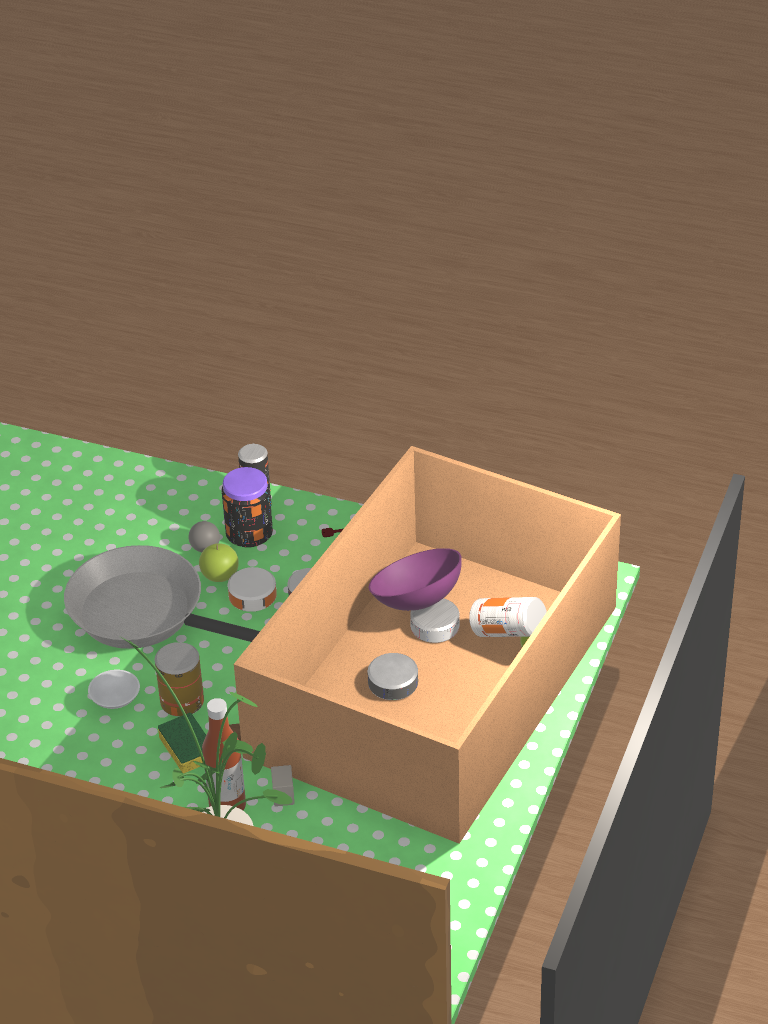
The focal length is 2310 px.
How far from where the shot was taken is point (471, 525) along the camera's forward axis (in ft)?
13.404

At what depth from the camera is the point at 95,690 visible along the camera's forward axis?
391.6 centimetres

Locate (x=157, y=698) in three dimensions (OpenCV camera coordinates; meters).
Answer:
(-0.383, 0.316, 3.915)

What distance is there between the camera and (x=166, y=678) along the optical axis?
150.44 inches

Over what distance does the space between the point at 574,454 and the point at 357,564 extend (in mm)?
1437

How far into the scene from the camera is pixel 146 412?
17.917ft

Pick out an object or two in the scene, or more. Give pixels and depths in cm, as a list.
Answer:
- sponge [182,741]: 379.9 cm
- ball [203,535]: 414.5 cm

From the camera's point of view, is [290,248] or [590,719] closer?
[590,719]

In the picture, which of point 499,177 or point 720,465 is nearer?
point 720,465

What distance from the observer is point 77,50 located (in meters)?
6.712

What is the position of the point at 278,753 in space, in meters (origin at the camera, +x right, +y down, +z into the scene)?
(-0.171, 0.392, 3.751)

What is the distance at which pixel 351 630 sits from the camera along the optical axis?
13.188 feet

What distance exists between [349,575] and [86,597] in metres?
0.492

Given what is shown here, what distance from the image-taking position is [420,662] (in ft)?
12.983

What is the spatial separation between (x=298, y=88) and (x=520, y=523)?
282.2cm

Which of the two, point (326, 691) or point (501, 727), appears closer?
point (501, 727)

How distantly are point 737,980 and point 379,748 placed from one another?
3.275 feet

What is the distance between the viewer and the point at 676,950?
425.0 cm
